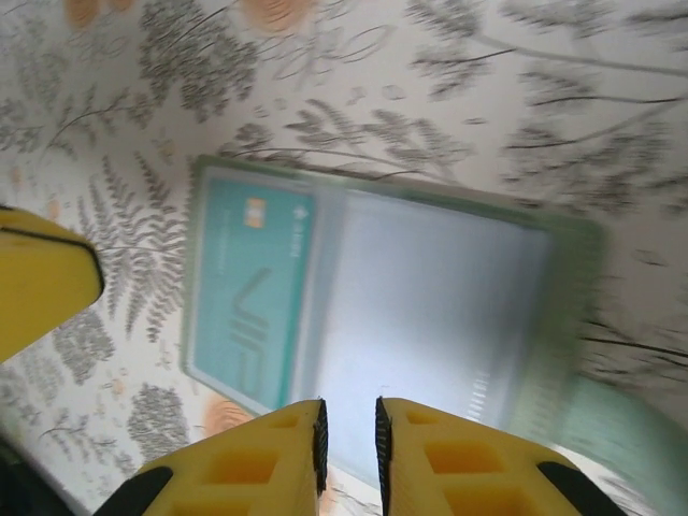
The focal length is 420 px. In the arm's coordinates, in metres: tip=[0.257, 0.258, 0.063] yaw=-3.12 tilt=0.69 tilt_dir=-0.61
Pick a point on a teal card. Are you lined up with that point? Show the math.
Teal card: at (256, 226)
Going straight down, the gripper lands at: (431, 364)
Error right in the picture ≈ -0.071 m
Error up in the picture ≈ 0.045 m
Picture right, in the arm's axes = (cos(yaw), sin(yaw)) = (cos(-3.12), sin(-3.12)) = (-1.000, -0.022)
Picture up, in the arm's axes = (-sin(yaw), cos(yaw)) = (0.022, -1.000)
Move = error right × picture right + error up × picture up = -0.071 × (-1.000, -0.022) + 0.045 × (0.022, -1.000) = (0.072, -0.043) m
New position = tip + move = (0.257, 0.258) + (0.072, -0.043) = (0.329, 0.215) m
Distance to move = √(0.072² + (-0.043)²) = 0.084 m
Lined up (within 0.02 m)? 0.084 ≥ 0.02, so no
